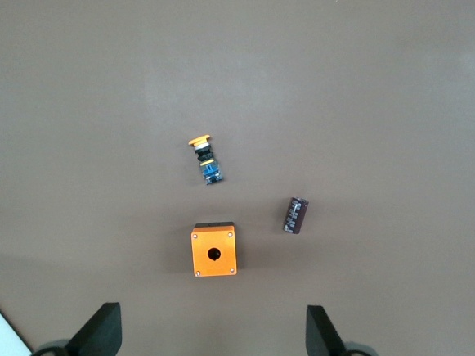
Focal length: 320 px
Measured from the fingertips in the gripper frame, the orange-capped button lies 4 centimetres left, 8 centimetres up and 38 centimetres forward.
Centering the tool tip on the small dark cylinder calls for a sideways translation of 12 centimetres right.
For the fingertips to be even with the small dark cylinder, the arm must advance 39 centimetres.
